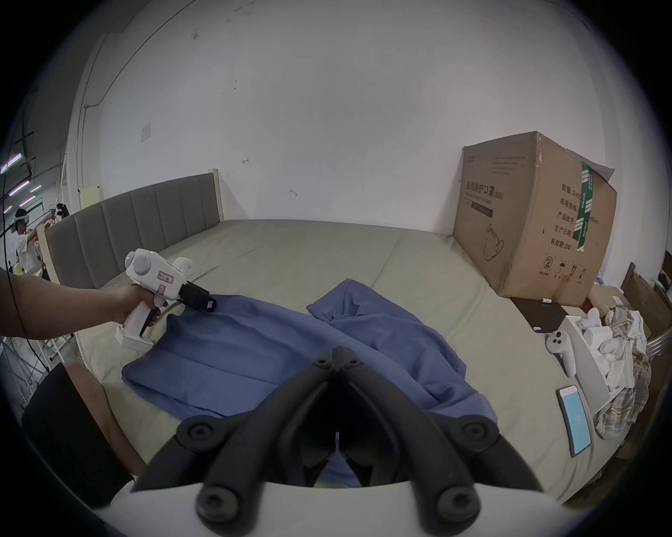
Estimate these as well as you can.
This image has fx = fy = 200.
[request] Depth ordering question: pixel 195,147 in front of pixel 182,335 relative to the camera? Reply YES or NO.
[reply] NO
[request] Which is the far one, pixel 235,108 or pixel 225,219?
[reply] Between pixel 235,108 and pixel 225,219, the object deeper in the scene is pixel 225,219.
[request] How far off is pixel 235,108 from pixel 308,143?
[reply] The vector from pixel 308,143 to pixel 235,108 has a length of 60.7 centimeters.
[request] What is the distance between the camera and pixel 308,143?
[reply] The picture puts pixel 308,143 at a depth of 95.1 centimeters.
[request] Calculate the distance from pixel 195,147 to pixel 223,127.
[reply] Between pixel 195,147 and pixel 223,127, the distance is 31.9 centimeters.
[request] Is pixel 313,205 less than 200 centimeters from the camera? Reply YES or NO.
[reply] YES
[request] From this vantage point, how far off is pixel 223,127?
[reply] Pixel 223,127 is at a depth of 97.0 centimeters.
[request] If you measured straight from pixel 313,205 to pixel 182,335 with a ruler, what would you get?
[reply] The Euclidean distance from pixel 313,205 to pixel 182,335 measures 96.4 centimeters.
